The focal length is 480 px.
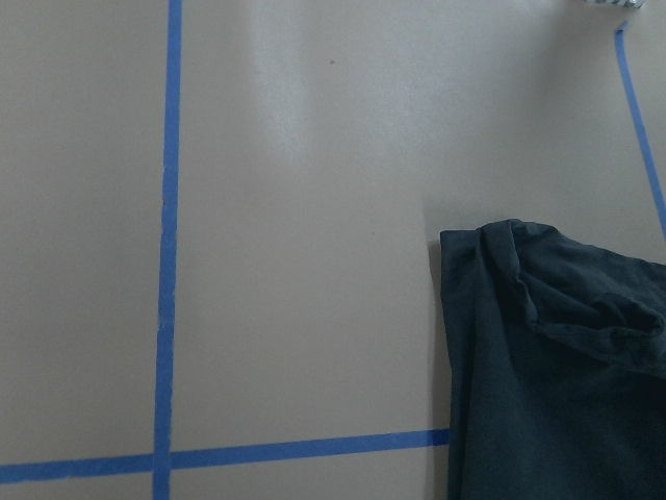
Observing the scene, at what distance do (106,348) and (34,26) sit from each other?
0.796 ft

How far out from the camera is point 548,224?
0.388 metres

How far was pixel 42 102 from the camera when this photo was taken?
33.7 centimetres

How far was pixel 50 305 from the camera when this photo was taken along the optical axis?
301 millimetres

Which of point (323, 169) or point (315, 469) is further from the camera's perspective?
point (323, 169)

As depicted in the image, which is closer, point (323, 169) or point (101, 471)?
point (101, 471)

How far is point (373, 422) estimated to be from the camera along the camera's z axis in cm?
31.9

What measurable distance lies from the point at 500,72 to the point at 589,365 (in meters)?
0.251

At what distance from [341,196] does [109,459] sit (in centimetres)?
22.7

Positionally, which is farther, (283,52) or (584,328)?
(283,52)

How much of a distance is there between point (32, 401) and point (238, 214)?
16.9 centimetres

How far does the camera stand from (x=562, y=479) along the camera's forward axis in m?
0.324

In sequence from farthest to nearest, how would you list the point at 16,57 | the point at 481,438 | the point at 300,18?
the point at 300,18 > the point at 16,57 > the point at 481,438

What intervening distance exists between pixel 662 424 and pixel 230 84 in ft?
1.324

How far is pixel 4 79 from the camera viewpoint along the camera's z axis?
33.6 cm

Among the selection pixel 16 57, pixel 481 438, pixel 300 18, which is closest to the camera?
pixel 481 438

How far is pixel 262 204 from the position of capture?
13.58 inches

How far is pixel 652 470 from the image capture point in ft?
1.109

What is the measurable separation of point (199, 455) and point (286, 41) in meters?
0.310

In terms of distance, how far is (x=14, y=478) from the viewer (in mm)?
273

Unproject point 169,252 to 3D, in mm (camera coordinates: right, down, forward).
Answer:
(-110, 0, 323)

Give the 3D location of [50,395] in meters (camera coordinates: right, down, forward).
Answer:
(-0.169, 0.085, 0.288)

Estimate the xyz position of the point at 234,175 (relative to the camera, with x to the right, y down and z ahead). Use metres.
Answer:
(-0.071, -0.055, 0.347)
